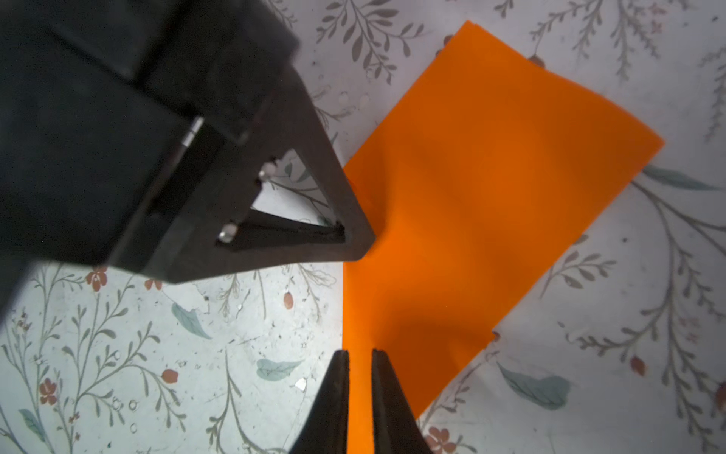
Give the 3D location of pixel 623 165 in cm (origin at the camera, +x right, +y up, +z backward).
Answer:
(11.1, 2.2, -10.7)

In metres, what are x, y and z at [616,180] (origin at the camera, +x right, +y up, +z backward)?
(0.108, 0.016, -0.107)

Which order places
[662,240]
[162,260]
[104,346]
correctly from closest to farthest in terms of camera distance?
1. [162,260]
2. [662,240]
3. [104,346]

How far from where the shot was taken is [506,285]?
0.112 meters

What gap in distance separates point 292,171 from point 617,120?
153mm

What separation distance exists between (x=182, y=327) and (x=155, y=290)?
29mm

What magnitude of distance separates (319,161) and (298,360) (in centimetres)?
10.0

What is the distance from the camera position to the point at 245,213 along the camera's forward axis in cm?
7.3

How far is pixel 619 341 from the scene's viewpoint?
10.3 centimetres

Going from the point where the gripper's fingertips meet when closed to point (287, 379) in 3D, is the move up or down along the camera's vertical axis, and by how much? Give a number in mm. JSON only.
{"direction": "down", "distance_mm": 26}

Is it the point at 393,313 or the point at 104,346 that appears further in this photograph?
the point at 104,346

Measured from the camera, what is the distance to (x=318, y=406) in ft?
0.220

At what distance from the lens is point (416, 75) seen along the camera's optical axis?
0.434 ft

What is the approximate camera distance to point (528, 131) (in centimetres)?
11.7

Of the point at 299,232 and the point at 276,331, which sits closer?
the point at 299,232

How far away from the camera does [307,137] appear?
74 millimetres

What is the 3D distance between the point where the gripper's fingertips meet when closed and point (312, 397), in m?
0.052

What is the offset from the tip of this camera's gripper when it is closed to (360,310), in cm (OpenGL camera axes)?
(0.1, 0.9, -3.0)

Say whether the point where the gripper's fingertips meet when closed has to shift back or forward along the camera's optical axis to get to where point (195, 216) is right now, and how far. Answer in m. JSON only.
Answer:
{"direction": "back", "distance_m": 0.032}

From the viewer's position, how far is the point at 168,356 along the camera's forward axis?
5.77 inches

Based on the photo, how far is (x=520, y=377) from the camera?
0.109 meters

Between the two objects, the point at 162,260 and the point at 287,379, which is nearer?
the point at 162,260

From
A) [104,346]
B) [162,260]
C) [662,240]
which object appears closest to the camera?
[162,260]

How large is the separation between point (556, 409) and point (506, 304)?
43 millimetres

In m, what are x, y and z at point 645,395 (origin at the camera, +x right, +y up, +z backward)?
(0.112, -0.064, -0.100)

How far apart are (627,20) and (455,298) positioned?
0.461 feet

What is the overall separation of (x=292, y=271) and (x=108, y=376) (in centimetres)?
13.5
